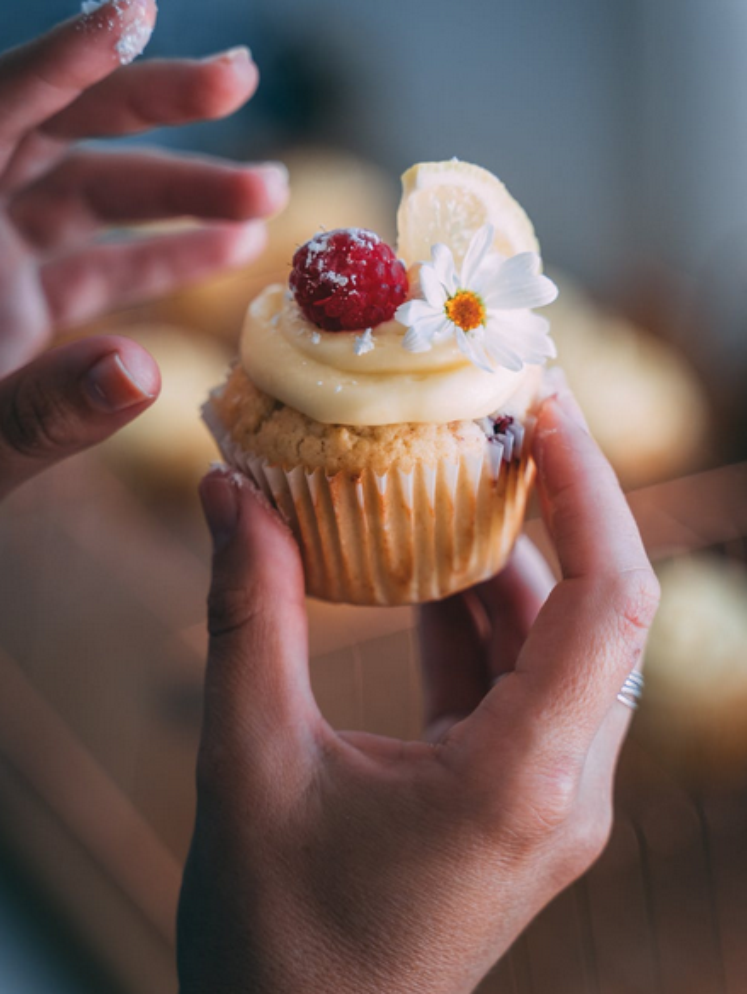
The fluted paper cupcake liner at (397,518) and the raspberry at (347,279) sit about 5.2 cm from each other.
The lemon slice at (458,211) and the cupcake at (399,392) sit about 3.7 cm from each other.
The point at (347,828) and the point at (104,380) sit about 9.2 cm from each other.
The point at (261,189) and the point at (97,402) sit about 15.9 cm from each other.
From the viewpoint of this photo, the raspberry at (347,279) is 24.6 cm away.
